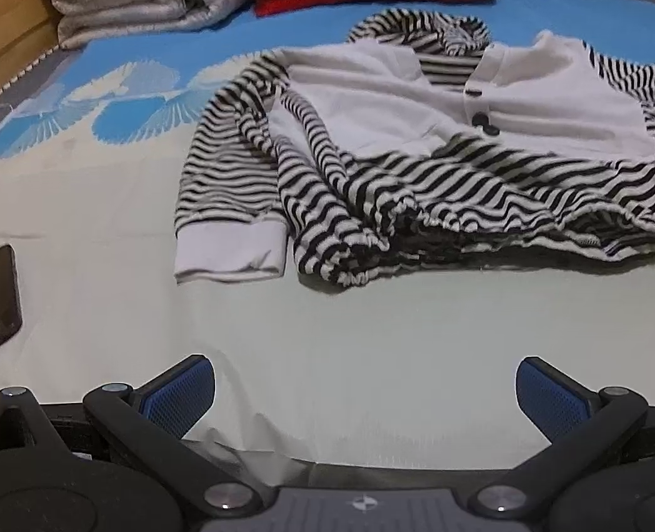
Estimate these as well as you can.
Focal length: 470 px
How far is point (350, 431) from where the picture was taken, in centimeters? approximately 30.4 centimeters
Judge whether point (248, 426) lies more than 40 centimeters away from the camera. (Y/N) N
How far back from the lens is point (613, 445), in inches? approximately 2.7 inches
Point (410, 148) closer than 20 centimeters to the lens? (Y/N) N
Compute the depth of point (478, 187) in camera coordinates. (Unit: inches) approximately 16.8 inches
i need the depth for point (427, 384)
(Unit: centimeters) approximately 32.0 centimeters
